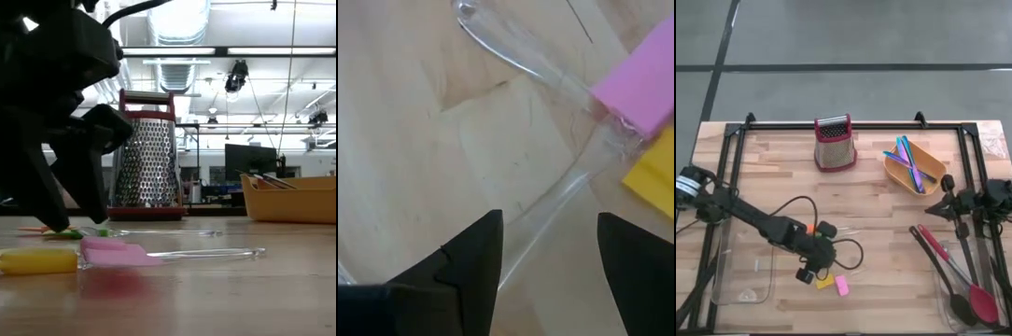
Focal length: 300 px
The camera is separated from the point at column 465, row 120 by 14.3 cm.
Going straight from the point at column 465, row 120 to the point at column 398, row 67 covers 4.6 cm.
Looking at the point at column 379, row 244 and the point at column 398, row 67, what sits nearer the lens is the point at column 379, row 244.
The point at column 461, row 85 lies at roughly 14.7 cm from the camera.
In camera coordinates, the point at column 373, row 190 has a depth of 14.0 cm.
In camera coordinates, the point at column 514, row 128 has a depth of 13.9 cm.
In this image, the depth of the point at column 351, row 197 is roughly 14.1 cm.
